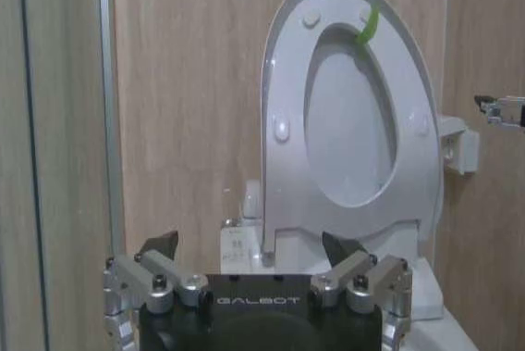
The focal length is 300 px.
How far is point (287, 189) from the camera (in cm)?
58.5
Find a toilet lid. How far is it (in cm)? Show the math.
Position in the image: (352, 160)
Edges: (261, 113), (434, 108)
Size in the image = sqrt((434 - 261)^2 + (113 - 108)^2) = 173 px
Physical size: about 37.6 cm
Distance from the camera = focal length * physical size / size in the image = 300 * 37.6 / 173 = 65.2 cm
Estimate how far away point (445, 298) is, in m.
0.977
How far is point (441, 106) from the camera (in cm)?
96.3
